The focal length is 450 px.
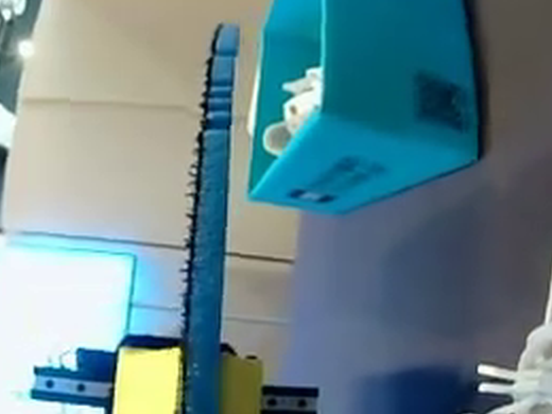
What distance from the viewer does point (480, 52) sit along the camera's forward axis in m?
0.351

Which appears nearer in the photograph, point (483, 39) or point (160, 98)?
point (483, 39)

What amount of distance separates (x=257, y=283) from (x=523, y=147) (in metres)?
1.790

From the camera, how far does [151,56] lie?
79.62 inches

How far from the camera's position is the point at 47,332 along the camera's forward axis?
1613 millimetres

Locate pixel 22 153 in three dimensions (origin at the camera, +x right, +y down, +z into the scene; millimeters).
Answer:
(-1158, -300, 1850)

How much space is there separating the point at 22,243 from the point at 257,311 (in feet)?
3.636

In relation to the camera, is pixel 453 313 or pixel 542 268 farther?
pixel 453 313

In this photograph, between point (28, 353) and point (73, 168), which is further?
point (73, 168)

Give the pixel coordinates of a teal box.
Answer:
(364,49)

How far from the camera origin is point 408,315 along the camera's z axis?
42.4 cm

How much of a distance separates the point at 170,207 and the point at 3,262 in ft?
2.566

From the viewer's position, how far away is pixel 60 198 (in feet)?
6.129

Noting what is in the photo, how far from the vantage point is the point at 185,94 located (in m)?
2.035

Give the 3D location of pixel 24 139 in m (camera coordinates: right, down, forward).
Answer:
(-1.151, -0.373, 1.859)

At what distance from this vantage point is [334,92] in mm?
321

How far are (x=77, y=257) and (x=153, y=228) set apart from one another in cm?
37.1

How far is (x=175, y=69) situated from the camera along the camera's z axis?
2.038 metres

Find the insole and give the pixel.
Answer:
(209, 209)
